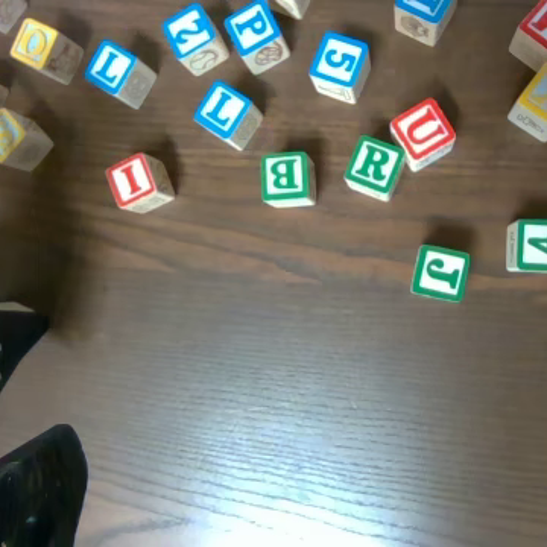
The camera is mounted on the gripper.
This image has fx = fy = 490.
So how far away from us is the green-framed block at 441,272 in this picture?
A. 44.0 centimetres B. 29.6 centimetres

B

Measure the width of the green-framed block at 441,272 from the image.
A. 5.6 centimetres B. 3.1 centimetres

B

